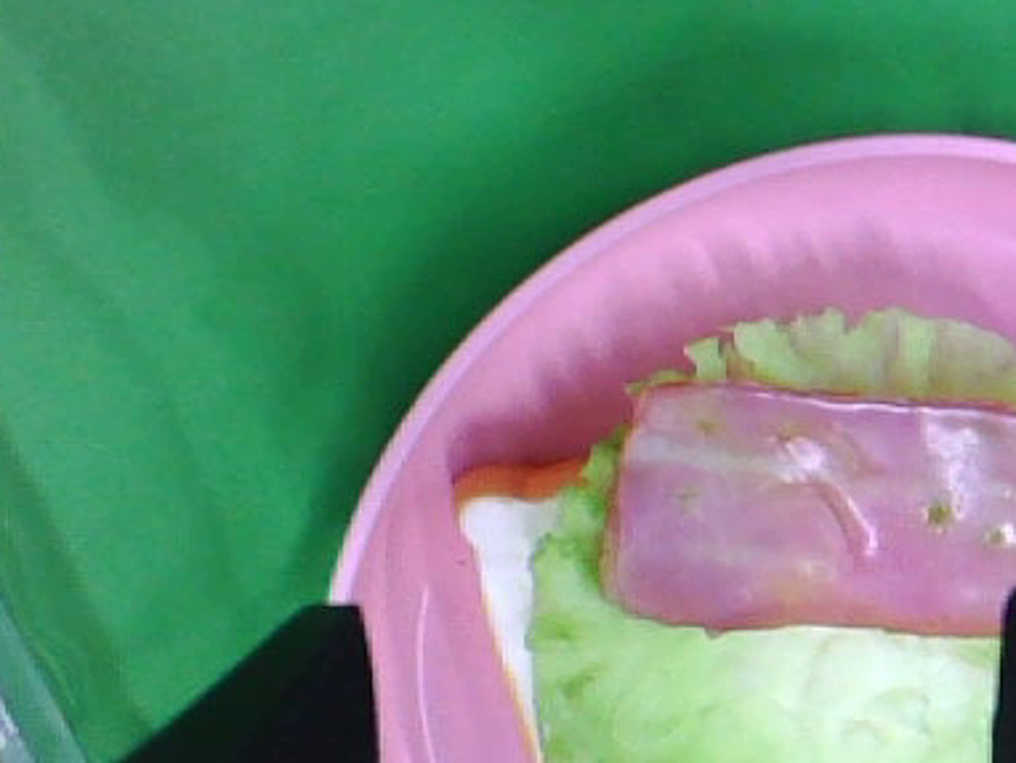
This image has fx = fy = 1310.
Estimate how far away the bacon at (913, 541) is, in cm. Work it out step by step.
Physical size ≈ 4.2 cm
Opposite edges: (907, 631), (924, 406)
Size in the image = √((924 − 907)² + (631 − 406)²) = 226 px
Depth = focal length × physical size / size in the image = 1310 × 4.2 / 226 = 24.3 cm
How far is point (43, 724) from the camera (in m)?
0.25
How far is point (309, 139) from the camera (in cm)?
24.5
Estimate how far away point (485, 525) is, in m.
0.23
